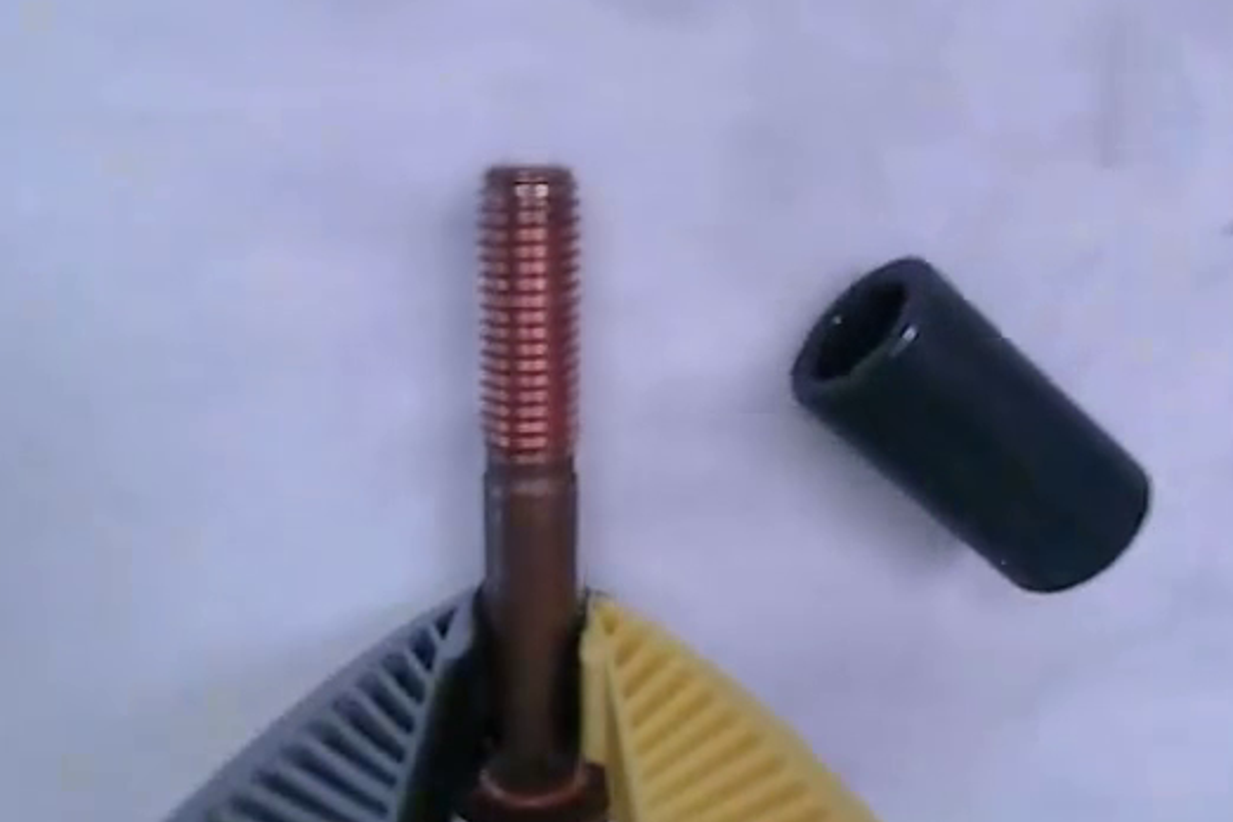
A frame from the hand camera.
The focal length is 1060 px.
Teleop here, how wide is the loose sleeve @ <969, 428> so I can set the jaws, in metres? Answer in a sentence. Width-wise, the loose sleeve @ <969, 428> comes in at 0.019 m.
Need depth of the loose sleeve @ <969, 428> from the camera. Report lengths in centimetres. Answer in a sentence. Measured from the camera, the loose sleeve @ <969, 428> is 10.9 cm away.
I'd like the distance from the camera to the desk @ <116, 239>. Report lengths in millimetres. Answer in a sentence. The distance between the lens and the desk @ <116, 239> is 110 mm.
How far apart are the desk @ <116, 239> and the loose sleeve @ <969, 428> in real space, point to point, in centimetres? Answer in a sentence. The distance of the desk @ <116, 239> from the loose sleeve @ <969, 428> is about 9.0 cm.
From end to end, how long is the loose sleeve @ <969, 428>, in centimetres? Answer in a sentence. End to end, the loose sleeve @ <969, 428> spans about 4.1 cm.
